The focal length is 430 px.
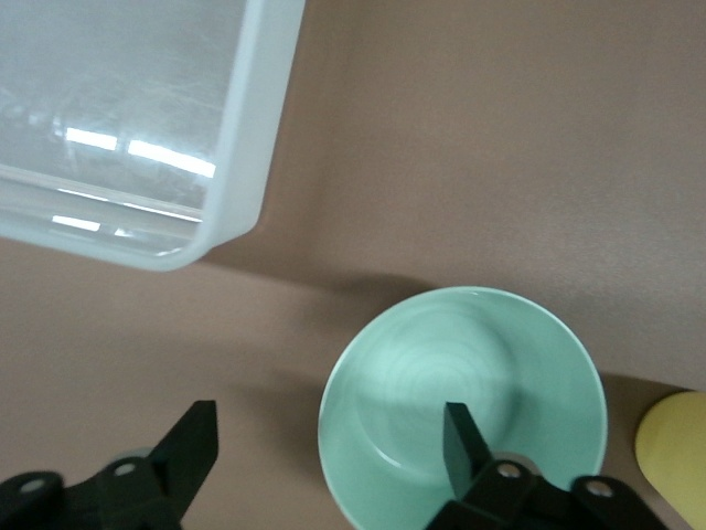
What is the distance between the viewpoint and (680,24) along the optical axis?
21.1 cm

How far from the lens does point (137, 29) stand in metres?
0.201

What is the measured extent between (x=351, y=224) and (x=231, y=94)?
0.352 feet

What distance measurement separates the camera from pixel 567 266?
219 millimetres

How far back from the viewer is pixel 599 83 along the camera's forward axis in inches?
8.34

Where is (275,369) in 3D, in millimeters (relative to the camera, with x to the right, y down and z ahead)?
(-41, 50, 217)

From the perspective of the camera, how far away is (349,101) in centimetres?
20.8

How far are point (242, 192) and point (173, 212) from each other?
79 mm

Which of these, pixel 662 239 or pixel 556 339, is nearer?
pixel 556 339

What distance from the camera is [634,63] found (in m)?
0.212

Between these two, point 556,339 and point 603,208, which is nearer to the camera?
point 556,339

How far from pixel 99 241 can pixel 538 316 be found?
0.163m

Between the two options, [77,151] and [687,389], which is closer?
[77,151]

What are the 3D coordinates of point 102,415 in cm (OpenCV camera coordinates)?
(-12.9, 7.4, 21.5)

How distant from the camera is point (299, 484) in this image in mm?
222

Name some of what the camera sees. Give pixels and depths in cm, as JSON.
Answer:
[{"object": "yellow cup", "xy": [675, 453], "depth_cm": 19.9}, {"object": "bowl", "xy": [463, 387], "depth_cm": 22.0}]

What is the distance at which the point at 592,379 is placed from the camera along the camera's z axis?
180mm

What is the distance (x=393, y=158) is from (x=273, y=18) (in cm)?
9.5
